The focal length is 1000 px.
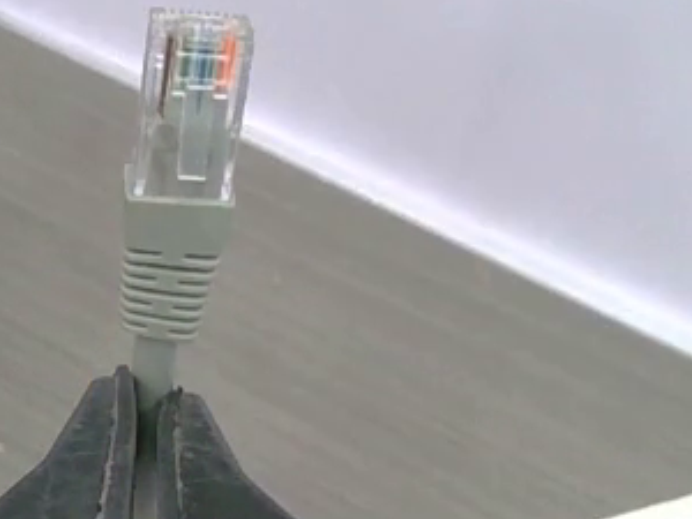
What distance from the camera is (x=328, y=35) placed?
2.369 ft

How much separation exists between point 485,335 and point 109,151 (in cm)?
31.8

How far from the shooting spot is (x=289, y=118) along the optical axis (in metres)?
0.796

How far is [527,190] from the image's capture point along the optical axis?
2.474 feet

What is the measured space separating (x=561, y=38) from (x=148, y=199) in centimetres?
57.3

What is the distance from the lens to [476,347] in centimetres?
74.1

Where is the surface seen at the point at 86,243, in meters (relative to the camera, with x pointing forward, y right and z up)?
(0.718, -0.192, 0.012)

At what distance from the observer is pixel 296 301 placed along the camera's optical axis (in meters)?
0.729

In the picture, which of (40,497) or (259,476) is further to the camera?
(259,476)

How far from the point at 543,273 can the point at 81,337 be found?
349mm

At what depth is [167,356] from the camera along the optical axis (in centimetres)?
13.4

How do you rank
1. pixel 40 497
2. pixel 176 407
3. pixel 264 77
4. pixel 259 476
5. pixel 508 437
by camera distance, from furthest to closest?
pixel 264 77 > pixel 508 437 > pixel 259 476 > pixel 176 407 > pixel 40 497

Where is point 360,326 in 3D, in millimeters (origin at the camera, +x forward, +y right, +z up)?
(730, 8, -48)

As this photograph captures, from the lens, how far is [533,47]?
0.667 meters

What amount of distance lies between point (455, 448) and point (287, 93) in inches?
11.62

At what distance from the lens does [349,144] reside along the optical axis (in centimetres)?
79.0

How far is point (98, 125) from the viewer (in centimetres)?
78.4

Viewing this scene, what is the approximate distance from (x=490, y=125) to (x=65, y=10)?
0.358 meters

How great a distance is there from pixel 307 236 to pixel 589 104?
217mm

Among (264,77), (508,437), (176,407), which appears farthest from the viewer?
(264,77)

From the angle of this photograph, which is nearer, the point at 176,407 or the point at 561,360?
the point at 176,407

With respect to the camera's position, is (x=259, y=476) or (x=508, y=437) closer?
(x=259, y=476)

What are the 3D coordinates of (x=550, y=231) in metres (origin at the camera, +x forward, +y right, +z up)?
(0.774, 0.146, 0.020)
